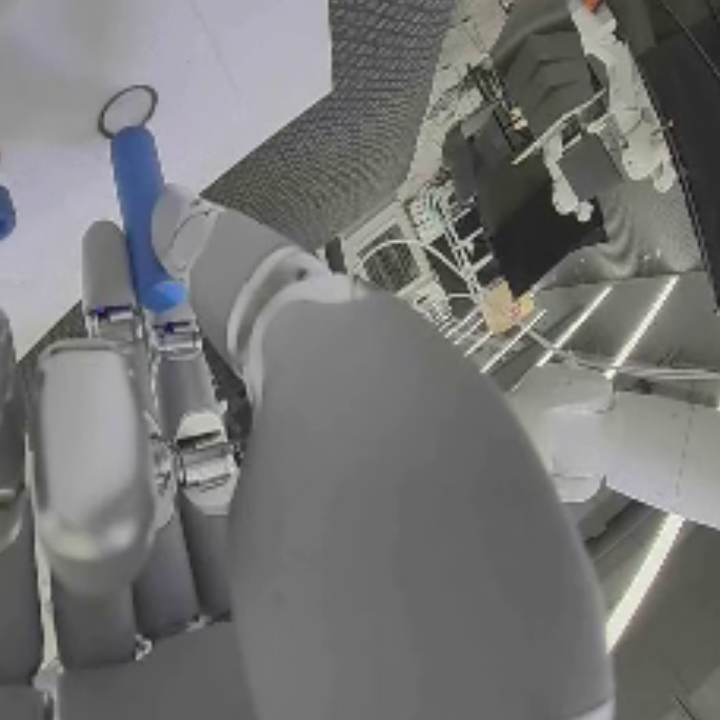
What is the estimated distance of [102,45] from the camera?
94 mm

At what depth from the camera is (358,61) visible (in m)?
0.218

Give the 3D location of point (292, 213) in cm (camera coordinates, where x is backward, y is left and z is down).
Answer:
(-38.2, 6.1, -11.0)

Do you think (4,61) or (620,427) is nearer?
(4,61)

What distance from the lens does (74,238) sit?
0.164 meters

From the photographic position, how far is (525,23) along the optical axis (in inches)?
50.95

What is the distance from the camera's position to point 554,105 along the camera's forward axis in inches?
60.08

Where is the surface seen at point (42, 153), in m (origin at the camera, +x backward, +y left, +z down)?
(-0.107, 0.102, -0.057)

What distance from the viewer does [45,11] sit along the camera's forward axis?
2.76 inches

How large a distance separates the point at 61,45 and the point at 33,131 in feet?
0.092

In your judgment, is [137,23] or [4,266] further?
[4,266]

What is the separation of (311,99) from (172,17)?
120 millimetres

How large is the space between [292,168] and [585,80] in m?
1.748

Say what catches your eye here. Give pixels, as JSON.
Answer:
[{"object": "slim blue pin", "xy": [143, 219]}]

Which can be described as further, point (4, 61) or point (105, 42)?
point (105, 42)

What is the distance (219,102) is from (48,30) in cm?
9.1

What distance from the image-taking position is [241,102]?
175 millimetres

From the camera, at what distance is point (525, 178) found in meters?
2.548
